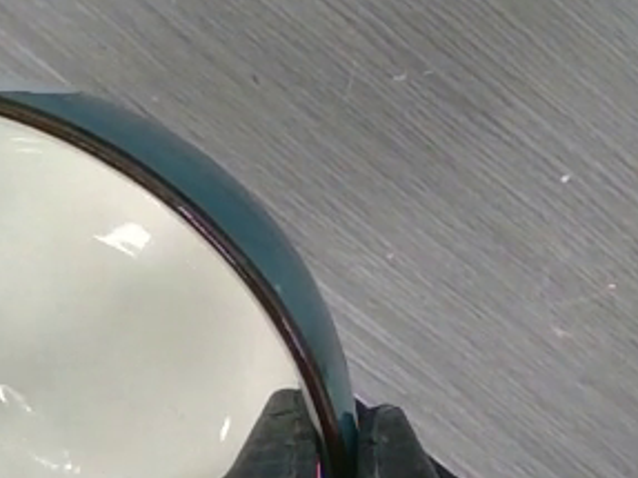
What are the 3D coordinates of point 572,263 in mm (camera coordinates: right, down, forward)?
(105, 11, 395)

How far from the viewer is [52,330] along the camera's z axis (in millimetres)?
162

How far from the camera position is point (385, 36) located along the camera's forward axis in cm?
38.5

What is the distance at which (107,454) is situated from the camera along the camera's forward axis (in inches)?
6.52

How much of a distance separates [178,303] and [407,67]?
0.251 meters

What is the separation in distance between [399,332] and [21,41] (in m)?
0.195

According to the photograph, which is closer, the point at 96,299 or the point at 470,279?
the point at 96,299

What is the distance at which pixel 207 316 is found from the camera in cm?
15.3

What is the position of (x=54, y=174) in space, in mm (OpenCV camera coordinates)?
(-40, -10, 151)

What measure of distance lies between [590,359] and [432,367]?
6.7 cm

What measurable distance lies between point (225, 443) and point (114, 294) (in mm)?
30

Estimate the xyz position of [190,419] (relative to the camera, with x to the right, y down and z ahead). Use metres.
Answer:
(-0.021, 0.030, 0.160)

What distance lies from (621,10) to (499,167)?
3.00 inches

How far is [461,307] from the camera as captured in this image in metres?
0.403

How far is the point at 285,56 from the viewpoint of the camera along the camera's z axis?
39.0 cm

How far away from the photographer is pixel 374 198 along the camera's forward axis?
398 millimetres

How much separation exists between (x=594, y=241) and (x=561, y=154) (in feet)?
0.127

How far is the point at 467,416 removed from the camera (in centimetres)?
41.1

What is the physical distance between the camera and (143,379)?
161 mm
